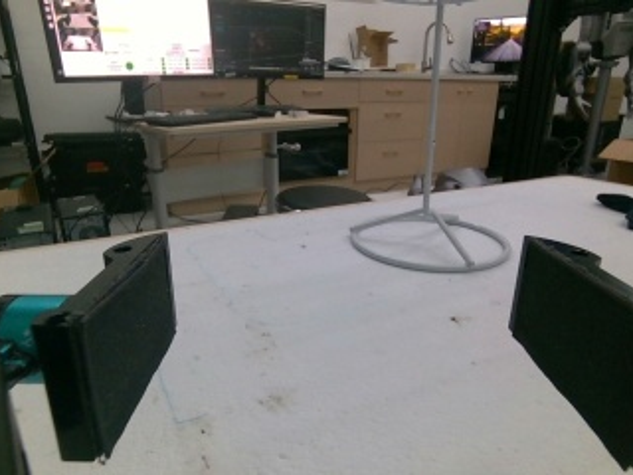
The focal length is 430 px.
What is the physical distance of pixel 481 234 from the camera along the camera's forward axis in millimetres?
414

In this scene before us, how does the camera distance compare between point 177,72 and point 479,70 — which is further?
point 479,70

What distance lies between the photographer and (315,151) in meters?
2.903

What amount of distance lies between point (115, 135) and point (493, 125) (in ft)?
8.509

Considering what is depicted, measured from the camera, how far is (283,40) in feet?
6.202

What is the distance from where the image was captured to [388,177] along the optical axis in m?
3.070

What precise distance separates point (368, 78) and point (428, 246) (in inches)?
102.93

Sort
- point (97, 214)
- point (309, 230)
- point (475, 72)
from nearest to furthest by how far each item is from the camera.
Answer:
point (309, 230), point (97, 214), point (475, 72)

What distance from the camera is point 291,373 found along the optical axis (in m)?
0.211

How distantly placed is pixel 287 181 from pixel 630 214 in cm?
255.0

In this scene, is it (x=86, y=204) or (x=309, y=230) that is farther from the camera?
(x=86, y=204)

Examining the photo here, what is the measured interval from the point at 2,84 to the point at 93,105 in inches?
21.03

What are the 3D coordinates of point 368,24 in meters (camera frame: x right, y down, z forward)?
(0.373, -1.516, 3.052)

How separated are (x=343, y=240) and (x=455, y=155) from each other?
297.5 centimetres

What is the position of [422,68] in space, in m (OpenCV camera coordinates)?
(0.798, -1.279, 3.259)

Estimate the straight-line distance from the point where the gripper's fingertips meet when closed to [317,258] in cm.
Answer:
23.8

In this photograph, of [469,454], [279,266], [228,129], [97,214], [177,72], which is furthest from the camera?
[177,72]

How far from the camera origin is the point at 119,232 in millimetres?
2344

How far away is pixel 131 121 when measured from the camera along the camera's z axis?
152.5cm

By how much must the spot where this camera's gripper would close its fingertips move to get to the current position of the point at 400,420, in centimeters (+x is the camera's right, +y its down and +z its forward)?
(3.0, 7.1, 7.0)

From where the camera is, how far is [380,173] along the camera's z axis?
3034 millimetres

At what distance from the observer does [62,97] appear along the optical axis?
2.651 m

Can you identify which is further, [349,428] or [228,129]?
[228,129]

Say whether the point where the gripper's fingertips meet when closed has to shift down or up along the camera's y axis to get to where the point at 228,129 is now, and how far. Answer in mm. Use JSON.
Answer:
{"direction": "up", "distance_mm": 374}

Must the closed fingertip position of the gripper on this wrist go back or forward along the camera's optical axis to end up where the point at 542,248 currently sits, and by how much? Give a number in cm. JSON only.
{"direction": "back", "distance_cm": 2.1}

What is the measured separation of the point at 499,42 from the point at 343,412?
368.1 centimetres

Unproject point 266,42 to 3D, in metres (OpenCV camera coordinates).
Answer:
(-0.222, -0.856, 1.864)
